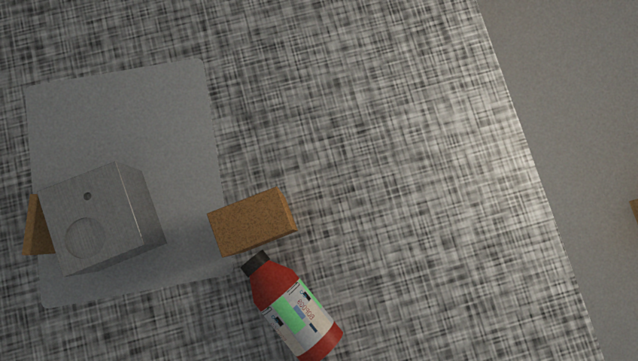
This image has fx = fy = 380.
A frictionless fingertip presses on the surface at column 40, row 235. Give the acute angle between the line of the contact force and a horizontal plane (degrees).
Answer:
0
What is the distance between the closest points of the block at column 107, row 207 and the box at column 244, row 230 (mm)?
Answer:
76
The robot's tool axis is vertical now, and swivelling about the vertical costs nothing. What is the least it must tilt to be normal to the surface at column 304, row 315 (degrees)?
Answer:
21
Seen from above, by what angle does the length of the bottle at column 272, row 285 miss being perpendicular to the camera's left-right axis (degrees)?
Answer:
45
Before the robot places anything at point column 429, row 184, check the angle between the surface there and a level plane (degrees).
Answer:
0
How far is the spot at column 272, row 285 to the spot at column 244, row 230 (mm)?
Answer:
76
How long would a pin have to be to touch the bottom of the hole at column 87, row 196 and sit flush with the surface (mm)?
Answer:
5
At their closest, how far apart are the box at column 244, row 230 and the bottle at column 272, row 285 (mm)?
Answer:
5
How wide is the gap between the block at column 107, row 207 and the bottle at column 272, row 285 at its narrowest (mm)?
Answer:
92
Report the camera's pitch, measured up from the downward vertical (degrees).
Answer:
8
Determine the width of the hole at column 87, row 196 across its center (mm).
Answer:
8
